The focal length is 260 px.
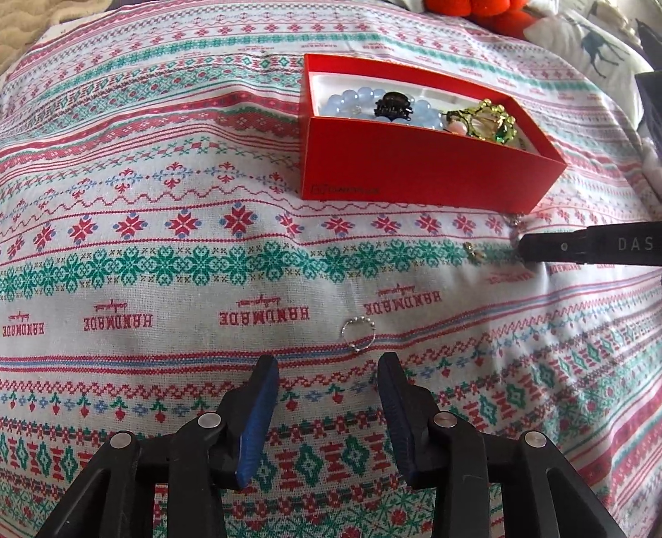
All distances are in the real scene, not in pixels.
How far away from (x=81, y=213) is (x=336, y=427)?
168 millimetres

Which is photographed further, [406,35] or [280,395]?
[406,35]

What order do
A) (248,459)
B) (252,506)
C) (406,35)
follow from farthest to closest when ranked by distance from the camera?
1. (406,35)
2. (252,506)
3. (248,459)

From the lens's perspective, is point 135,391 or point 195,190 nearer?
point 135,391

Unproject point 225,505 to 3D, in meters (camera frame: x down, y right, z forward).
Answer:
(0.088, -0.041, 0.088)

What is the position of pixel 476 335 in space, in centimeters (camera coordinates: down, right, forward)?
(2.9, 7.5, 14.1)

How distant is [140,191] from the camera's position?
136mm

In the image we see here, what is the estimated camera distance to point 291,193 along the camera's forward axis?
6.84 inches

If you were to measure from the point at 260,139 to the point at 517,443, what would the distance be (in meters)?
0.216

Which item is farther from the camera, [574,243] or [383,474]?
[574,243]

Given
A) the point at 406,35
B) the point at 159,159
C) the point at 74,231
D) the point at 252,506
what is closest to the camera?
the point at 252,506

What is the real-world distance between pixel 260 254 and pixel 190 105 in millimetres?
155

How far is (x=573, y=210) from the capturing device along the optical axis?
20.9 cm

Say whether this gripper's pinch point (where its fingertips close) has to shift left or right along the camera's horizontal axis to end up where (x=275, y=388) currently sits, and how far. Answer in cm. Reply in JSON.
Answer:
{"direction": "left", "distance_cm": 2.1}

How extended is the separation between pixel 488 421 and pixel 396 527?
6.5 cm

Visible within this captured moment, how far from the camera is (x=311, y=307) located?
0.454ft

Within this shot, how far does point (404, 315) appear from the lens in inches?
5.78

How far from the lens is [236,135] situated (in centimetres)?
18.5

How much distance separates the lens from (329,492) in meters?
0.096

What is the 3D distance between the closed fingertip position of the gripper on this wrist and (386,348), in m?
0.027

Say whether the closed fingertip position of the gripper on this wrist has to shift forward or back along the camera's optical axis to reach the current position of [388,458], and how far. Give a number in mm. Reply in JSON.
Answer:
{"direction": "back", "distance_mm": 24}

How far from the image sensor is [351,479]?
3.94 inches

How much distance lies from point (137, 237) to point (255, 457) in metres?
0.114

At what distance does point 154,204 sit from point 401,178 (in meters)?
0.138

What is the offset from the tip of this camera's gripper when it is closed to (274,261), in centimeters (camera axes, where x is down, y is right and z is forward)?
(-4.3, -2.6, 0.9)

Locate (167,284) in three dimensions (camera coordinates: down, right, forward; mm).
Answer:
(3, -74, 123)

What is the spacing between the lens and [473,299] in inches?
5.95
